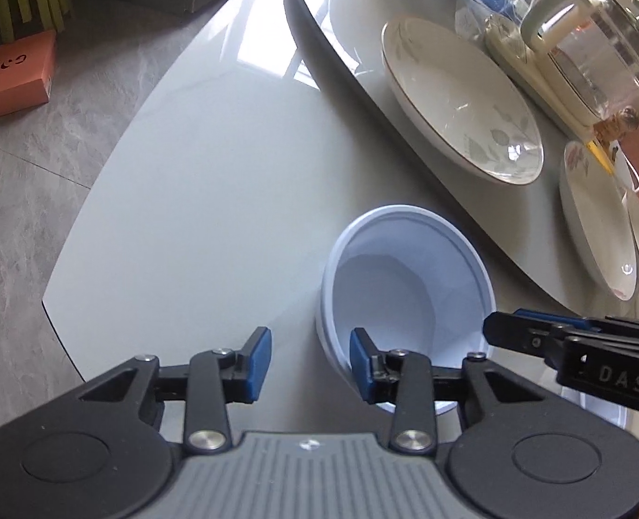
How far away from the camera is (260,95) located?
9.50 inches

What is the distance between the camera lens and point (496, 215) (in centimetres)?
27.5

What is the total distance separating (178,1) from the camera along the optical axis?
1117 mm

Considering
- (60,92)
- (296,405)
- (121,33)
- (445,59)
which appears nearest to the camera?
(296,405)

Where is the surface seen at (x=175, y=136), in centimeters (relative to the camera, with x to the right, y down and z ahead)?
(-9.1, -7.8, 20.6)

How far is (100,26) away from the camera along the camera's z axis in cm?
104.5

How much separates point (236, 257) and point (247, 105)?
0.372 ft

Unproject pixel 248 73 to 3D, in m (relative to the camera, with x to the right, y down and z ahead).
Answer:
(-0.053, -0.142, 0.244)

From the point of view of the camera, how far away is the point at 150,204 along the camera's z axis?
0.188 metres

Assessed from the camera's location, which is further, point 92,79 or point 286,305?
point 92,79

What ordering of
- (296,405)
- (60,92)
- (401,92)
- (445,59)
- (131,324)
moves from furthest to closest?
(60,92)
(445,59)
(401,92)
(296,405)
(131,324)

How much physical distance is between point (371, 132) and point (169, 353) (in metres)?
0.214

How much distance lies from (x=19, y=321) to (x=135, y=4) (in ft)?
4.471

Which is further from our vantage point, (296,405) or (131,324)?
(296,405)

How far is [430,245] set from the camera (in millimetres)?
215

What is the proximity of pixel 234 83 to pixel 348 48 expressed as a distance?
11.1 centimetres

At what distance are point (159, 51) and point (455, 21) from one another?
46.95 inches

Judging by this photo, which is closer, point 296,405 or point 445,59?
point 296,405

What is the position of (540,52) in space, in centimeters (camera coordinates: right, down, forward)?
(29.7, -27.5, 35.0)

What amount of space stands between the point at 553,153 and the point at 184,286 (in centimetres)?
43.7

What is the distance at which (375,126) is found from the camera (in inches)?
10.78

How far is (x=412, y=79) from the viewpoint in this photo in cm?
26.8

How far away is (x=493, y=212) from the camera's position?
27.4 cm
